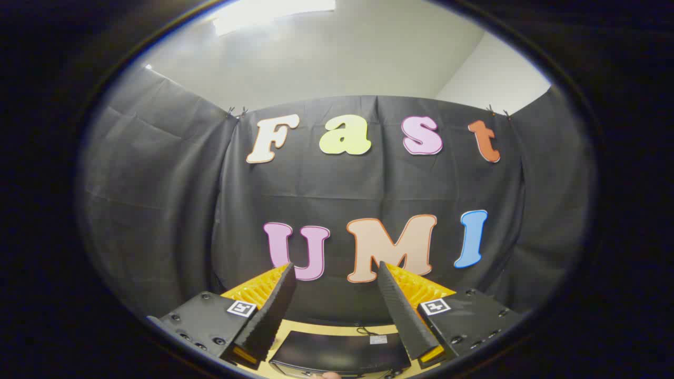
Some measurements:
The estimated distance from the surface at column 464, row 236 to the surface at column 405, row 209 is 13.2 inches.
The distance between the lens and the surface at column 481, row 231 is 23.8 inches.
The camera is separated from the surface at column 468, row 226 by 24.3 inches.
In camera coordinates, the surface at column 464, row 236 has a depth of 24.2 inches.
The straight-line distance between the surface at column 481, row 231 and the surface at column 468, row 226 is 3.7 inches.
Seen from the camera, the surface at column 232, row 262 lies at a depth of 27.5 inches.
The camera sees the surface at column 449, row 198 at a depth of 25.5 inches.
